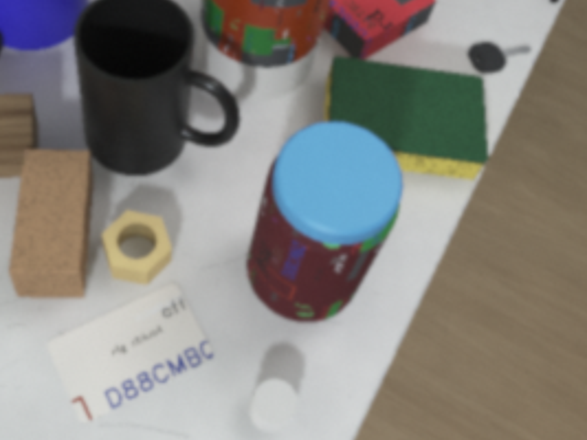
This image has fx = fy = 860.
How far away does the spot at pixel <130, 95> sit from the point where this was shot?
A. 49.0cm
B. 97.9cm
A.
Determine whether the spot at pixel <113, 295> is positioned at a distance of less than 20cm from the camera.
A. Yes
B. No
B.
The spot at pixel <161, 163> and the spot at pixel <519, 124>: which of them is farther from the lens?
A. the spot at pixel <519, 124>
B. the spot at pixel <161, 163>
A.
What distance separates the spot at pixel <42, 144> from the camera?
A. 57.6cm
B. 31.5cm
A.
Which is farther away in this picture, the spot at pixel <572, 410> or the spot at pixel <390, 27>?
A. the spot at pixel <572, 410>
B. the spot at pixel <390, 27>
A.
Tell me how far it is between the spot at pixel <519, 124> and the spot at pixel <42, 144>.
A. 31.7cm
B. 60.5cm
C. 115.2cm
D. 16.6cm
C.
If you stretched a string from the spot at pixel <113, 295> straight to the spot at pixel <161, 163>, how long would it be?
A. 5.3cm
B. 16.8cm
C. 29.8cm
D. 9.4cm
D.
